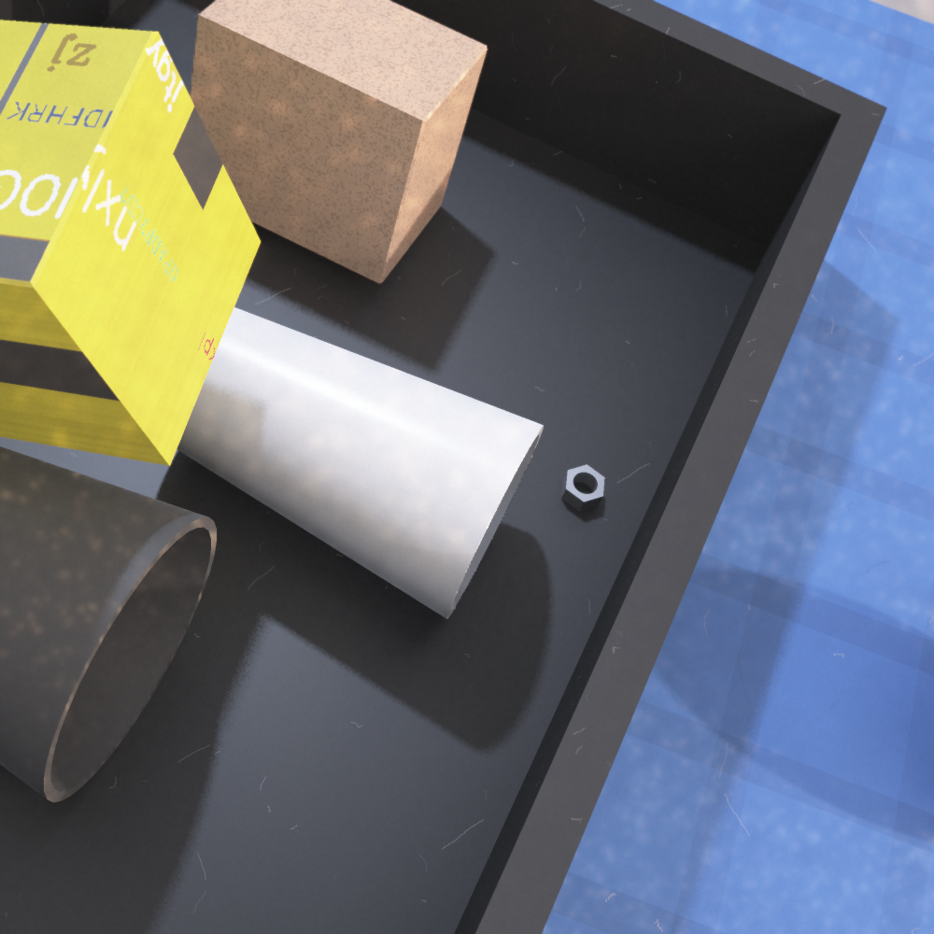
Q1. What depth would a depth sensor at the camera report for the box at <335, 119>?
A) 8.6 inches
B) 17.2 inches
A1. B

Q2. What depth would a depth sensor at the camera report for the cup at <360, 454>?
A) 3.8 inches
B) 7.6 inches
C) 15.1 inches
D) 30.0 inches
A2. C

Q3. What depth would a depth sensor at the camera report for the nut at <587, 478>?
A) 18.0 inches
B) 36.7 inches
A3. A

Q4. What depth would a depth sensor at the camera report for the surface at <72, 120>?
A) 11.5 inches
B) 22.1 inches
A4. A

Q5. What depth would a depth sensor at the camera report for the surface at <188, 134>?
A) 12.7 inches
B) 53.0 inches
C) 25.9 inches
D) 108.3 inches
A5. A

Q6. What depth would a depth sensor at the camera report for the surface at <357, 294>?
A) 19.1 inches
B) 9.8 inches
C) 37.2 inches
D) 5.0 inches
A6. A

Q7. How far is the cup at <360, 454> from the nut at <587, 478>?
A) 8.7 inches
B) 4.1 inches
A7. B

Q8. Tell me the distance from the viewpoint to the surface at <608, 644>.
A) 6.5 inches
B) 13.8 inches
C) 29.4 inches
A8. B

